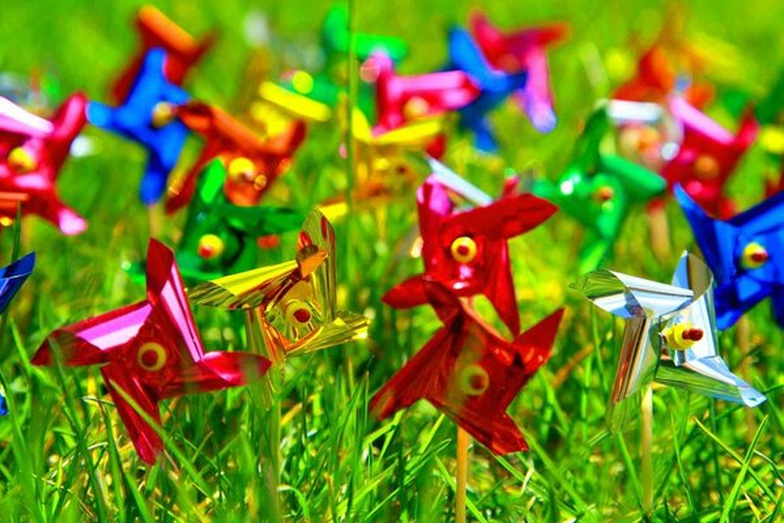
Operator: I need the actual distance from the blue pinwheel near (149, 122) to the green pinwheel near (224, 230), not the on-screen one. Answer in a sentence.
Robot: The distance from the blue pinwheel near (149, 122) to the green pinwheel near (224, 230) is 16.2cm.
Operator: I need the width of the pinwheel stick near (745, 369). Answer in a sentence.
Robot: The real width of the pinwheel stick near (745, 369) is roughly 0.4cm.
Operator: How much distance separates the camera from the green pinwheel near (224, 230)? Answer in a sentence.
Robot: The distance from the camera to the green pinwheel near (224, 230) is 84.3cm.
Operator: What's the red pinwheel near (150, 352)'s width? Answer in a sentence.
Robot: Measured across, the red pinwheel near (150, 352) comes to 8.3cm.
